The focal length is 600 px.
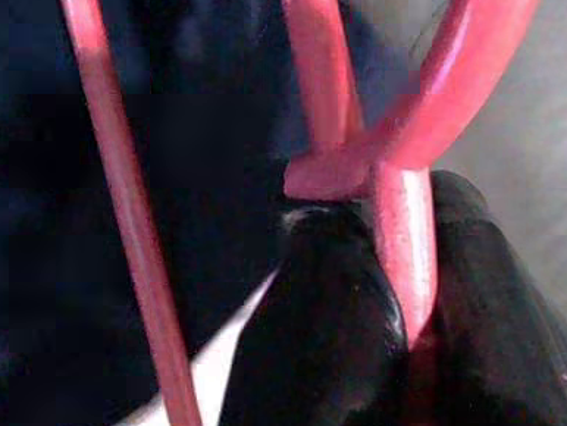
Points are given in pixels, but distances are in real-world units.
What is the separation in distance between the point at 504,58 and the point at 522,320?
27 millimetres

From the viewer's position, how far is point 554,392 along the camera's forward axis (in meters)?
0.056

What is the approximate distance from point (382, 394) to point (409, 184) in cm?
2.3

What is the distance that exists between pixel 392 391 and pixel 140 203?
0.083m

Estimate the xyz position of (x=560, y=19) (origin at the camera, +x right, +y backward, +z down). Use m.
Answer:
(0.211, -0.421, -0.147)

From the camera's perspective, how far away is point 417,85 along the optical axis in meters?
0.061

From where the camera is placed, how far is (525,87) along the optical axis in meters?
0.417

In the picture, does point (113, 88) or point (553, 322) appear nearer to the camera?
point (553, 322)

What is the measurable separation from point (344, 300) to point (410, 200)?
0.045 feet

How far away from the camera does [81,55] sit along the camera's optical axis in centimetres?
13.7

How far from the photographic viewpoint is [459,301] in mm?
64

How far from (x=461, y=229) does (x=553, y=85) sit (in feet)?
1.280

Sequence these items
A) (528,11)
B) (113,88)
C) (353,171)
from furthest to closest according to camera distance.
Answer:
1. (113,88)
2. (353,171)
3. (528,11)

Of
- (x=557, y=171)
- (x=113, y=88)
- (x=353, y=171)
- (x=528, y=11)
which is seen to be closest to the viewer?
(x=528, y=11)

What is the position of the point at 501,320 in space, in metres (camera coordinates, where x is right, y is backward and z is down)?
(0.023, -0.061, 0.011)

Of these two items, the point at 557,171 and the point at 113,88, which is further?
the point at 557,171

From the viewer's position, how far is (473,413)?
59 millimetres

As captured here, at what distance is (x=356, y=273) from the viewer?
0.066 m

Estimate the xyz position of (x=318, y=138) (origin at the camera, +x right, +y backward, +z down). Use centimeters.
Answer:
(0.5, -8.3, -1.1)

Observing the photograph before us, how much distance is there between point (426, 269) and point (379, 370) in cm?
1.3

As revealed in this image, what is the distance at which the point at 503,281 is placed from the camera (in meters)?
0.064

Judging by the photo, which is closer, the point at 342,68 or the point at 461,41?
the point at 461,41

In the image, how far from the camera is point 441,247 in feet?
0.229
